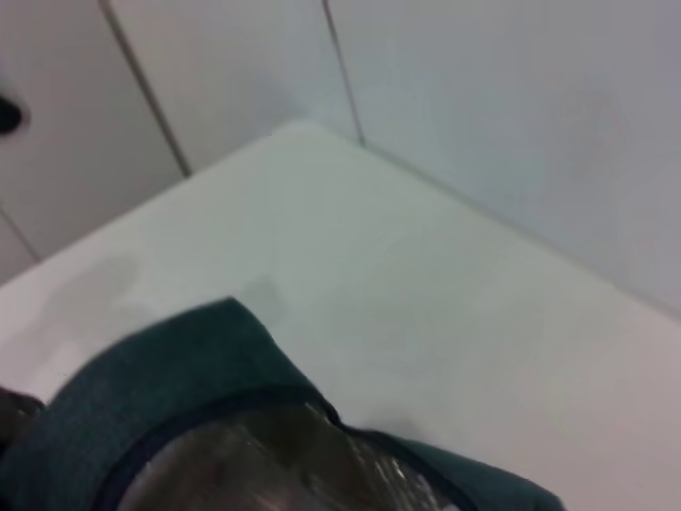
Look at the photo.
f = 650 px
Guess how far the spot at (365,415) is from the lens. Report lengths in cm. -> 42.4 centimetres
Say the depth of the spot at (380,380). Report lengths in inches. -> 17.3 inches
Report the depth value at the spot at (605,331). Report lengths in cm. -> 41.4 centimetres
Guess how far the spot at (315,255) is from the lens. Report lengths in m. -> 0.545 metres
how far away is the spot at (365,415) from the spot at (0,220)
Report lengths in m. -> 1.092 metres
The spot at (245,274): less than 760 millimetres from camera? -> yes
